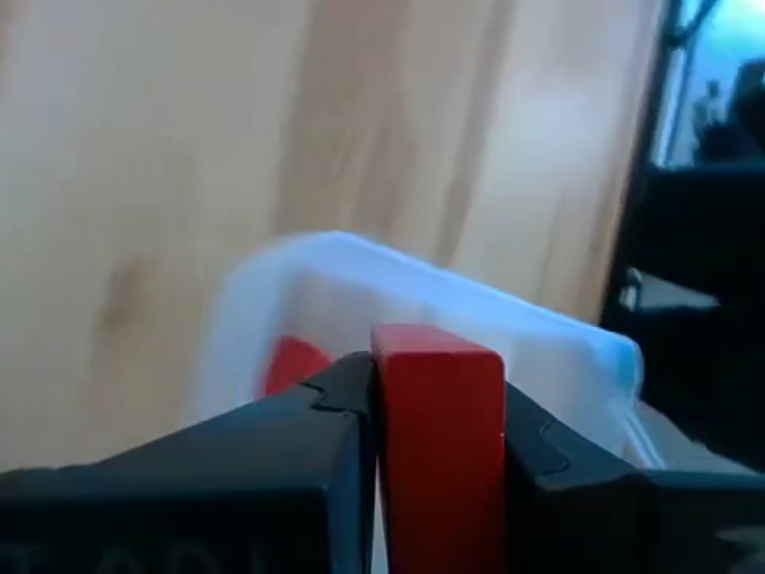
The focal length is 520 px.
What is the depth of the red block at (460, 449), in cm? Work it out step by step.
Real size ~ 1.5 cm
Endpoints: (384, 449), (502, 449)
Size in pixels = 502 - 384 = 118 px
Distance = focal length * real size / size in pixels = 520 * 1.5 / 118 = 6.6 cm
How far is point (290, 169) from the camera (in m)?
0.202
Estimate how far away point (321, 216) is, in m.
0.211
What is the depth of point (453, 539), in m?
0.063
